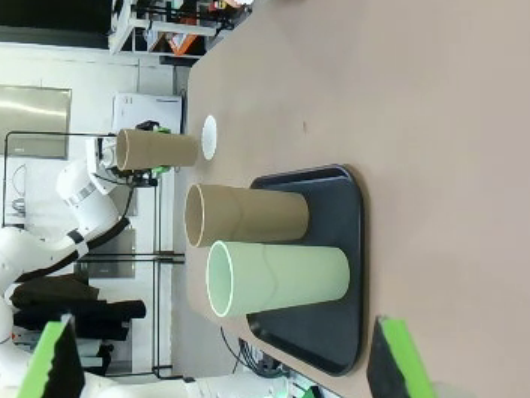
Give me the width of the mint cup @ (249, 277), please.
0.073 meters

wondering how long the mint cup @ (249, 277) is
0.172 meters

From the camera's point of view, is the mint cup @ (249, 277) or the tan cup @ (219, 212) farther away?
the tan cup

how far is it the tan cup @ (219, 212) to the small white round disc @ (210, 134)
0.492 meters

